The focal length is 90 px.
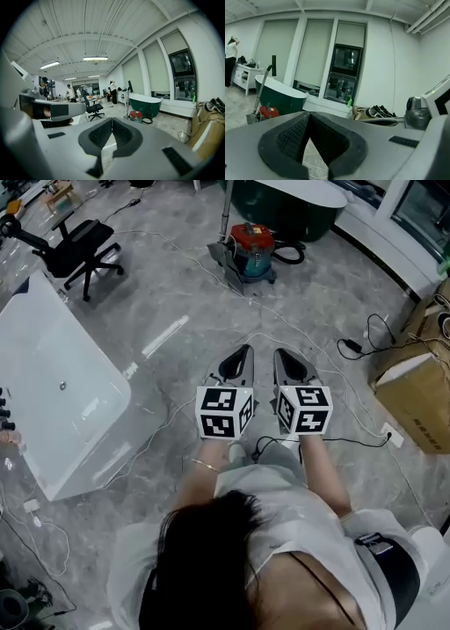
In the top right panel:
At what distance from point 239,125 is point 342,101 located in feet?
6.989

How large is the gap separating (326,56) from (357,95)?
1184 millimetres

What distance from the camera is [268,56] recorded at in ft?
6.725

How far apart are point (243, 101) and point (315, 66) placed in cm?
194.8

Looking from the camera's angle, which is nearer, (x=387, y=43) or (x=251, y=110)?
(x=251, y=110)

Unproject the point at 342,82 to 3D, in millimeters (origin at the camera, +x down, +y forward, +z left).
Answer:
(-188, 2294, -135)

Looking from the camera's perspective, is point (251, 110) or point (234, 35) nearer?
point (251, 110)

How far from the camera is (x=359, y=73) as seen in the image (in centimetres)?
226.3

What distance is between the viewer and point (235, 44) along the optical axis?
3.707ft

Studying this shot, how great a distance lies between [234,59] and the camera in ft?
4.135

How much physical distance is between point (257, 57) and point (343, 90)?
2.927 m

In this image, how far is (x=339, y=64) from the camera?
87.52 inches

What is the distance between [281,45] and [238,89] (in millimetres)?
1913

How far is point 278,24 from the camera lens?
190.3 centimetres

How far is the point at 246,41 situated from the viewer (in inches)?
69.07

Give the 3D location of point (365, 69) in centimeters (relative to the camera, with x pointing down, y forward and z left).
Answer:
(-42.0, 200.0, -63.7)

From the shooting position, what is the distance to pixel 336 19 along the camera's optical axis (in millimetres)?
1836

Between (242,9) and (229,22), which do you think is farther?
(229,22)

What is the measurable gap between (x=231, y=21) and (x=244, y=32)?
5.711ft

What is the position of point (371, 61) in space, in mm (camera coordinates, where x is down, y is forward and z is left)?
(-582, 1978, -786)

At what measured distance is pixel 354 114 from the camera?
5.703 feet
